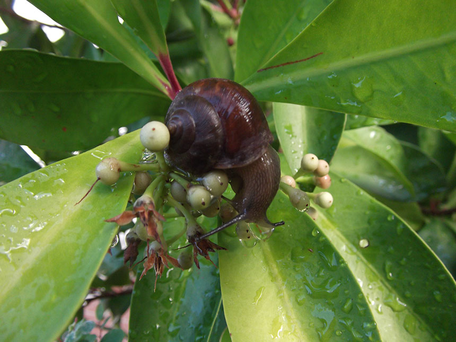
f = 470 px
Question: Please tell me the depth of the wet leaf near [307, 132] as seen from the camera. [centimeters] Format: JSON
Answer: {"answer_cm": 13.2}

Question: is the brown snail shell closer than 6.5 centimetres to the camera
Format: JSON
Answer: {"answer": false}

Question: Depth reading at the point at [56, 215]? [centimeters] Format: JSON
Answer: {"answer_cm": 9.3}

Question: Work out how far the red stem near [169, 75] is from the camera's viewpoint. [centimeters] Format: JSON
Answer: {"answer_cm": 12.7}

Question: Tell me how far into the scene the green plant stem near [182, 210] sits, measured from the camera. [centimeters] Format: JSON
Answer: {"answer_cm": 9.9}

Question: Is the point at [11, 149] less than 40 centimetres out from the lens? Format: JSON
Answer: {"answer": true}

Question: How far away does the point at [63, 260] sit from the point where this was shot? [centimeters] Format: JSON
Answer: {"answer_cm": 8.8}

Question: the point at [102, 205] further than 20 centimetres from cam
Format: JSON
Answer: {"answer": false}

